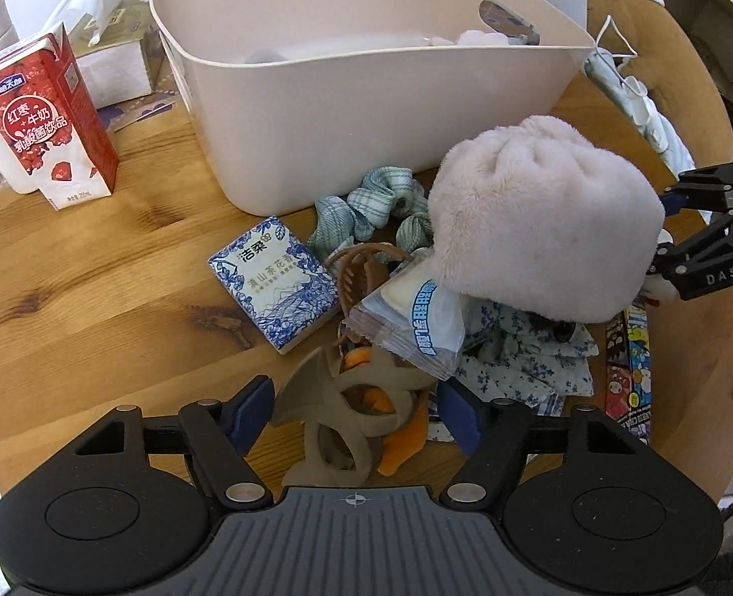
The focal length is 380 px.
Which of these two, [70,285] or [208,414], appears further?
[70,285]

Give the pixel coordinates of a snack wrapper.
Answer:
(413,324)

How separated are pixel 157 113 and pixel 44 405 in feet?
0.814

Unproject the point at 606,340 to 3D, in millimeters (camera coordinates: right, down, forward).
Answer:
(175, 31, 230)

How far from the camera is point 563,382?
18.7 centimetres

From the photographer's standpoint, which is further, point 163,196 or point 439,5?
point 439,5

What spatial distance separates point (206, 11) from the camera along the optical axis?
0.216m

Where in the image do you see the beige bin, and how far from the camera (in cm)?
[373,131], 18.1 cm

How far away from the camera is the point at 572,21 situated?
0.211 meters

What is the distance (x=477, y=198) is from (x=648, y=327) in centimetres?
23.6

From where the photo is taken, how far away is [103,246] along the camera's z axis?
0.674ft

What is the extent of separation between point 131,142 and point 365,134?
0.206 meters

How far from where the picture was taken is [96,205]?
0.216 meters

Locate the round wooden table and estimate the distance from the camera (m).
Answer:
[96,286], 0.194 m

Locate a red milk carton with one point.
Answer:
(46, 120)

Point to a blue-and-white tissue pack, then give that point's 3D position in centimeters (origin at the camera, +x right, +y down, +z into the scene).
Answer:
(275,281), at (-4.8, -0.8, 19.1)

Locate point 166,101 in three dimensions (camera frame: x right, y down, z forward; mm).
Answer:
(-177, -175, 264)

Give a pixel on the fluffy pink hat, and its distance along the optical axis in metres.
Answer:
(544, 216), 0.108 metres

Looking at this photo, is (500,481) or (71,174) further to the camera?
(71,174)

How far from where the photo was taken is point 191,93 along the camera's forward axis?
145mm

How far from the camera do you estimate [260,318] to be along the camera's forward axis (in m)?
0.183

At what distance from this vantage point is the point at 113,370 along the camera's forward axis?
178mm

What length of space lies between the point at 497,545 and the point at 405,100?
18.2 cm
